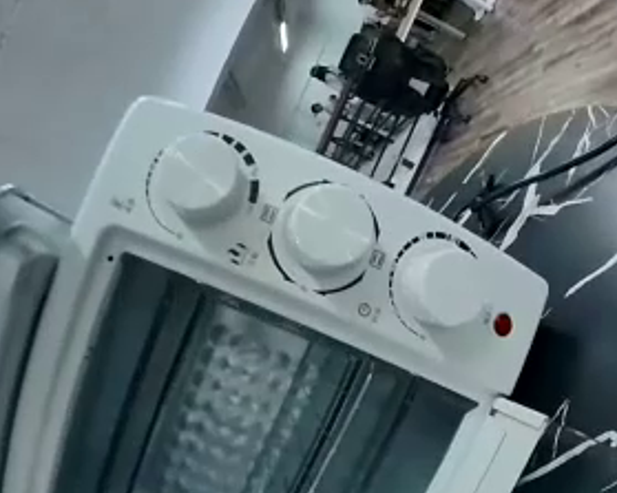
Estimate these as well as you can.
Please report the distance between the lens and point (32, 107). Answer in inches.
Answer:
The range from the camera to point (32, 107) is 97.2 in.
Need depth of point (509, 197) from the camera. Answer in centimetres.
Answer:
The z-distance from the camera to point (509, 197) is 30.0 cm.
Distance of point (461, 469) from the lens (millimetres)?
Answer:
Seen from the camera, point (461, 469) lies at a depth of 139 mm.
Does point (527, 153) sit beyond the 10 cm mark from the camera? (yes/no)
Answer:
Yes
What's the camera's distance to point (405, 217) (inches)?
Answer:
The range from the camera to point (405, 217) is 6.1 in.
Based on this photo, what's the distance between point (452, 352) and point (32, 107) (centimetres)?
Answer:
Measured point to point, point (452, 352) and point (32, 107) are 368.8 cm apart.
